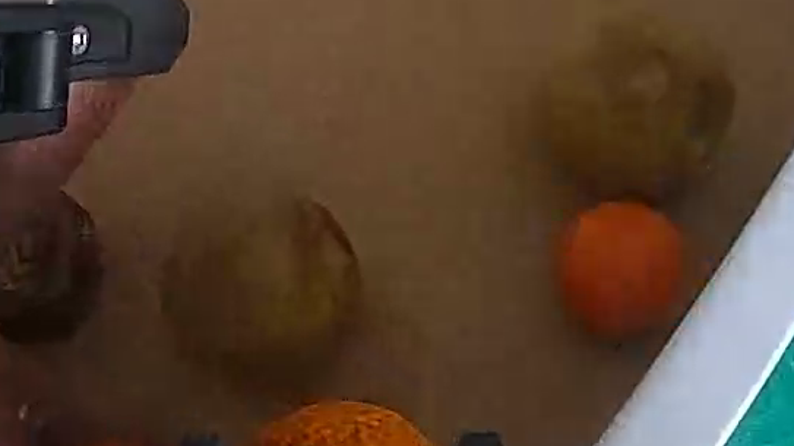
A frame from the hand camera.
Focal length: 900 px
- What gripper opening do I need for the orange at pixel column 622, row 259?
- 1.2 inches
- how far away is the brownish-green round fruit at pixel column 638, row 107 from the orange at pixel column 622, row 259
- 1.5 inches
